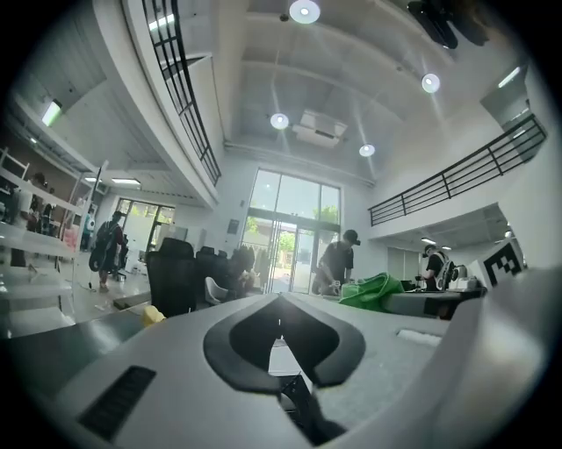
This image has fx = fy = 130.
> Range to the cloth seen at (x=378, y=290)?
(A) 0.15 meters (B) 0.09 meters
A
> Okay, point (x=366, y=217) versus point (x=218, y=271): which one's closer to the camera?
(A) point (x=218, y=271) (B) point (x=366, y=217)
A
> What is the distance between the camera and point (x=185, y=262)?
(A) 1.07 meters (B) 1.80 meters
A
> Point (x=226, y=281) or point (x=370, y=194), which one's closer?
(A) point (x=370, y=194) (B) point (x=226, y=281)
B
> Tell which is farther away: point (x=252, y=161) or point (x=198, y=237).
(A) point (x=198, y=237) (B) point (x=252, y=161)
B
